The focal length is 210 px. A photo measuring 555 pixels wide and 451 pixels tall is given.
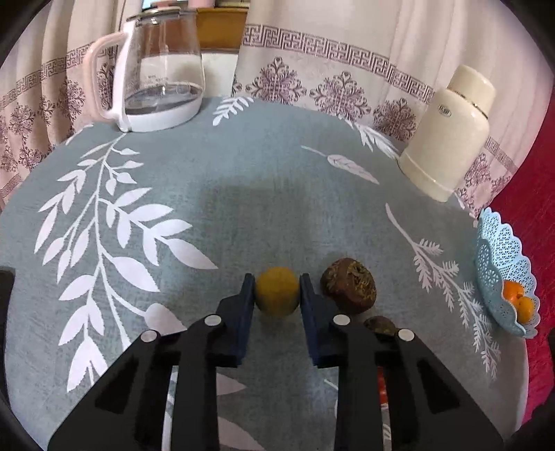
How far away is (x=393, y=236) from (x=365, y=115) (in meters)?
0.37

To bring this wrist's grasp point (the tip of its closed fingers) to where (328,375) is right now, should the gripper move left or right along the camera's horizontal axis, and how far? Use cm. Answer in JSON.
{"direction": "right", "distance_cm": 3.3}

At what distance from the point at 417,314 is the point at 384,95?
497 millimetres

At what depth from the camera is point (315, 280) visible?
0.15 m

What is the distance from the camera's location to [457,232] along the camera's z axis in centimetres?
23.9

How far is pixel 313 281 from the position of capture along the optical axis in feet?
0.49

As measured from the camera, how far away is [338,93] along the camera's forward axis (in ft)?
1.34

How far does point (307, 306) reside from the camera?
0.09 meters

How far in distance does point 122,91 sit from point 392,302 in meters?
0.39

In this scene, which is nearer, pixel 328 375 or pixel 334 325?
pixel 334 325

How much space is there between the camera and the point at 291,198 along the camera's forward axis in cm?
19.9

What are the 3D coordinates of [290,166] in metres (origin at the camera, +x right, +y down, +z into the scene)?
(0.017, -0.070, 0.236)

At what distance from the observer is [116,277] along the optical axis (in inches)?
4.50

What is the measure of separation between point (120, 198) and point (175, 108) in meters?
0.17

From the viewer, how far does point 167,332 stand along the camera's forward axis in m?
0.10

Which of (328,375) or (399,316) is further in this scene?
(399,316)

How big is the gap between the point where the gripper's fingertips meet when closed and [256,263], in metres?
0.02

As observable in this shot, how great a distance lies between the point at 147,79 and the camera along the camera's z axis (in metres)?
0.21

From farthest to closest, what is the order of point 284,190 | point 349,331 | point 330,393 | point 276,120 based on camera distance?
point 276,120
point 284,190
point 330,393
point 349,331

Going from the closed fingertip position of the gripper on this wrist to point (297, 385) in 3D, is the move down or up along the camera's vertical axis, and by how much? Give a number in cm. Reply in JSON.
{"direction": "down", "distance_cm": 5.7}

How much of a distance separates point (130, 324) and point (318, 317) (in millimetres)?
110

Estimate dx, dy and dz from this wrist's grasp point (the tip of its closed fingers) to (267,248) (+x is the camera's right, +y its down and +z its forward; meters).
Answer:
(-0.006, -0.019, 0.028)

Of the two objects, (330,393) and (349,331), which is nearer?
(349,331)

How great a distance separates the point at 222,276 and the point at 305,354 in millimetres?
74

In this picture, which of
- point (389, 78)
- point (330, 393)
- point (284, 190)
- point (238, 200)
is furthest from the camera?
point (389, 78)

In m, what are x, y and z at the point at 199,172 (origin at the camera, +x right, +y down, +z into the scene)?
(-0.076, -0.054, 0.199)

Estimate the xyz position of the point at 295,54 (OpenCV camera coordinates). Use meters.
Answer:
(0.044, -0.372, 0.348)
